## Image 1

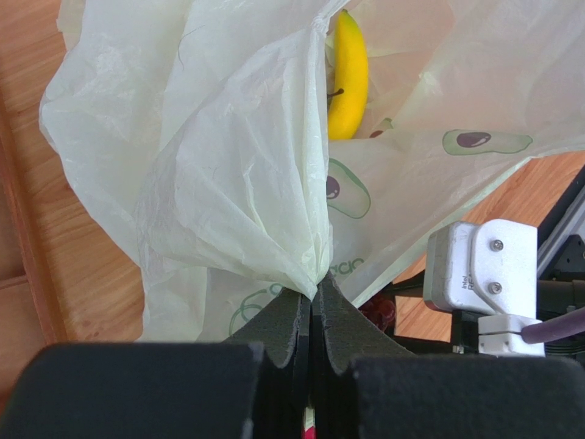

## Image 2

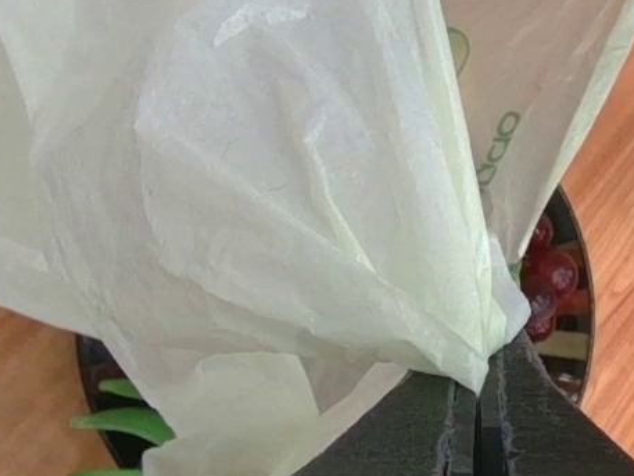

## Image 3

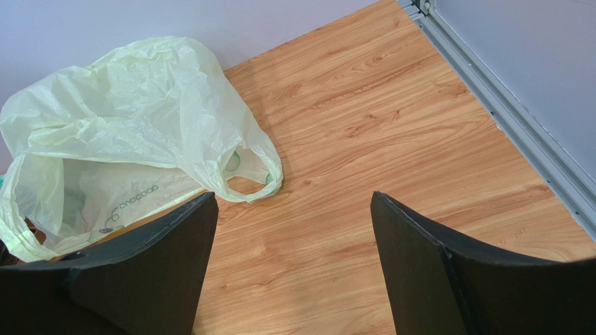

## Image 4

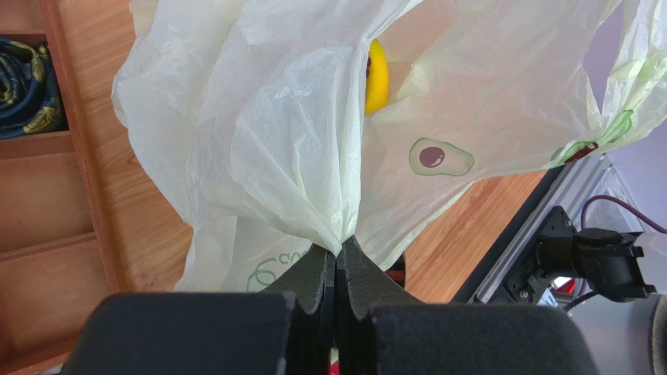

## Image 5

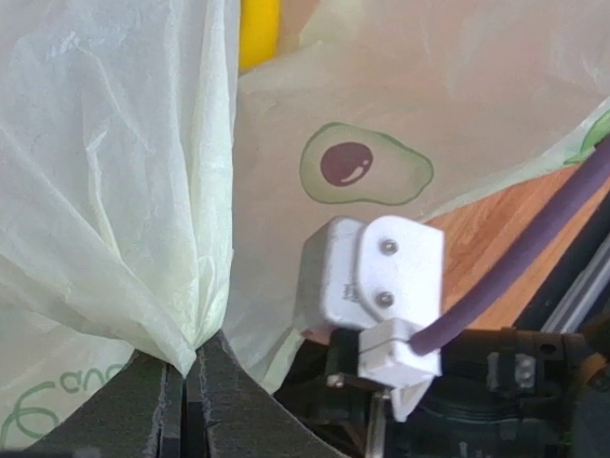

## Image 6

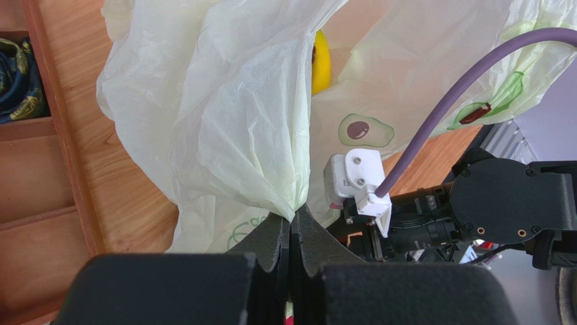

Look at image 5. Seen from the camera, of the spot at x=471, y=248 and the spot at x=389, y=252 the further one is the spot at x=471, y=248.
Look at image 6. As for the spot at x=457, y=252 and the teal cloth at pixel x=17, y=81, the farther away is the spot at x=457, y=252.
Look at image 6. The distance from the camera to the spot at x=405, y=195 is 11.0 inches.
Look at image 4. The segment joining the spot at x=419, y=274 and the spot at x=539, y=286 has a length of 8.8 inches.
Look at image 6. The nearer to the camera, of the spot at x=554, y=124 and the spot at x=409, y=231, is the spot at x=409, y=231.
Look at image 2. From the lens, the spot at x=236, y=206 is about 4.9 inches away.
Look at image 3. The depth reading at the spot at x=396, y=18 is 21.6 inches.
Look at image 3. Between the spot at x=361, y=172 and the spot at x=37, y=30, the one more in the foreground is the spot at x=361, y=172.
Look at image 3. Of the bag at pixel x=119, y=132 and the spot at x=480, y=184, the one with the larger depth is the bag at pixel x=119, y=132.
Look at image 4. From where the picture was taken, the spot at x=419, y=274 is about 17.7 inches away.
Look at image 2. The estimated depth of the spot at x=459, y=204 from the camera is 4.6 inches.
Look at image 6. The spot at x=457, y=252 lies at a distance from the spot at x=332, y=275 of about 23.0 inches.
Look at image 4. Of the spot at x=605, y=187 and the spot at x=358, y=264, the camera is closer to the spot at x=358, y=264.
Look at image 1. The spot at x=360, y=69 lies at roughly 15.5 inches from the camera.
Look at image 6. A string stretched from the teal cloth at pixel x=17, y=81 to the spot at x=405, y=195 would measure 14.3 inches.
